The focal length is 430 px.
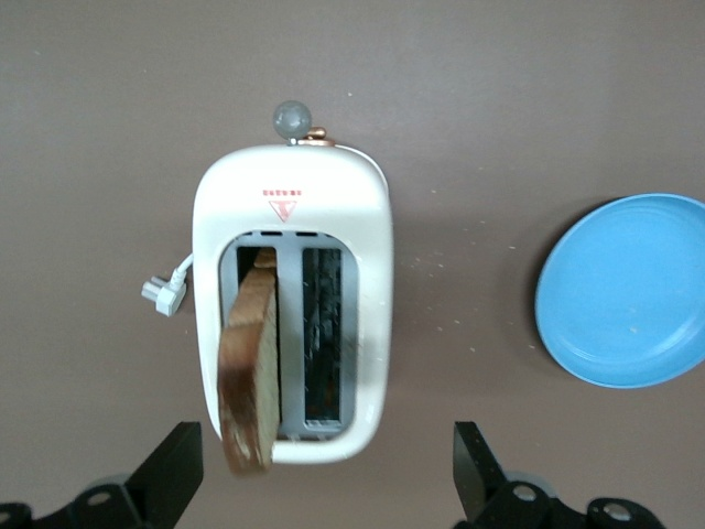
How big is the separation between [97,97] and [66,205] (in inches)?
4.40

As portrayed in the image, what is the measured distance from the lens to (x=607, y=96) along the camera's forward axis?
38.8cm

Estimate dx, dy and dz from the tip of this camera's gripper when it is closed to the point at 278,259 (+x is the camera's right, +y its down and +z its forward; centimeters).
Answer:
(-3.9, -6.8, 10.7)

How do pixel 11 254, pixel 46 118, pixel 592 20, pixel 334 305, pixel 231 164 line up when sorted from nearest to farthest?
pixel 231 164, pixel 334 305, pixel 592 20, pixel 46 118, pixel 11 254

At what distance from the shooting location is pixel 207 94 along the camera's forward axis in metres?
0.396

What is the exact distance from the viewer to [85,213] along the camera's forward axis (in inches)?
16.82

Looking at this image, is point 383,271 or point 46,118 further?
point 46,118

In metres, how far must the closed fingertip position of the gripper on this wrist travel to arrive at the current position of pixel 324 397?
0.144

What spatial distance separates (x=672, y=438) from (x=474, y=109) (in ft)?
1.395

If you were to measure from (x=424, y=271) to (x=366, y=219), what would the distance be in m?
0.186

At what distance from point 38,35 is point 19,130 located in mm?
89

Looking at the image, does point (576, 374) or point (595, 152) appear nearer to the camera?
point (595, 152)

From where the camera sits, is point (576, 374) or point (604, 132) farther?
point (576, 374)

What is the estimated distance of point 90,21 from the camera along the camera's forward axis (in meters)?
0.383

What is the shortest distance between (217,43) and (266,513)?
51.8 centimetres

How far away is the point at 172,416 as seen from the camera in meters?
0.483

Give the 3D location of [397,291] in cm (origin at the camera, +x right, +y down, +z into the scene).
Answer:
(4.2, 2.3, 44.0)

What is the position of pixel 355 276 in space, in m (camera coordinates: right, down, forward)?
(0.000, 0.004, 0.270)

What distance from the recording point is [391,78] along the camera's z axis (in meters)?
0.389

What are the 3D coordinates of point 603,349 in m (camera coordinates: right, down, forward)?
(0.258, 0.084, 0.442)

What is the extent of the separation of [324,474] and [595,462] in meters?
0.313

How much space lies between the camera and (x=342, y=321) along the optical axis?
28.2cm

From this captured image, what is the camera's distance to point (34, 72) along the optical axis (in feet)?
1.296

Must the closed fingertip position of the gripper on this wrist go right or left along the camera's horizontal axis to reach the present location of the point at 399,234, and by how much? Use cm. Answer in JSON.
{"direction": "right", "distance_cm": 5.3}

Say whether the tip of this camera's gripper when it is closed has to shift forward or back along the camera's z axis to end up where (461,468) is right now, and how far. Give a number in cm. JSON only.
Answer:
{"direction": "back", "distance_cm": 2.6}

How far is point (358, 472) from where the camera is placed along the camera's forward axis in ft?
1.631

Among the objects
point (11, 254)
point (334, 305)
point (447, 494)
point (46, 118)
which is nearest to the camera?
point (334, 305)
